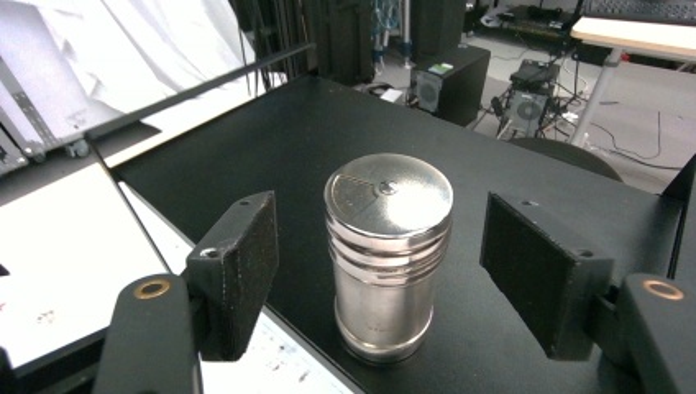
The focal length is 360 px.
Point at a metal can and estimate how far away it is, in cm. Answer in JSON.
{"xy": [388, 192], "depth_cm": 11.2}
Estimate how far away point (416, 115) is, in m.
0.299
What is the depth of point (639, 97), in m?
1.311
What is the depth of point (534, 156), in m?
0.251
